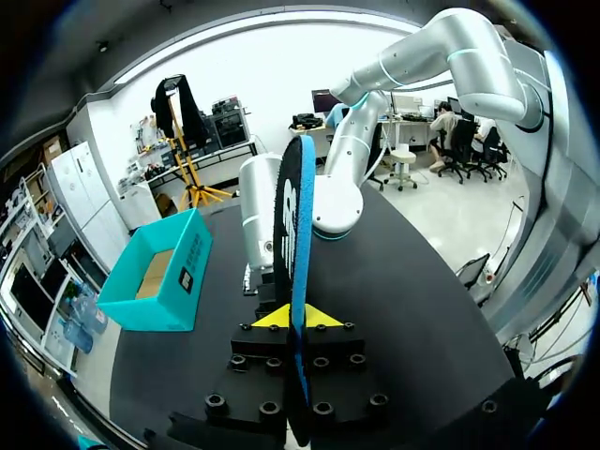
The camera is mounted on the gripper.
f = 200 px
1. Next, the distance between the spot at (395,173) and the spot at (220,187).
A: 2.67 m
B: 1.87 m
A: 2.67 m
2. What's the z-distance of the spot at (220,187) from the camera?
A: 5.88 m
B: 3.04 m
B: 3.04 m
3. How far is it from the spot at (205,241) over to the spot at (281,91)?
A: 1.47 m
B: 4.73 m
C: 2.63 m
C: 2.63 m
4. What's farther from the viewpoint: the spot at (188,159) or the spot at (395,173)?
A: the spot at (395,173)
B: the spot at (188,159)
A: the spot at (395,173)
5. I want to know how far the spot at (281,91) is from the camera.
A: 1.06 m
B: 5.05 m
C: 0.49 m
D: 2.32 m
D: 2.32 m
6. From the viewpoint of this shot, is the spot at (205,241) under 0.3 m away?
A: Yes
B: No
B: No
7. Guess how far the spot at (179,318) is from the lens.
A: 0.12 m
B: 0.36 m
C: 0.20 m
B: 0.36 m
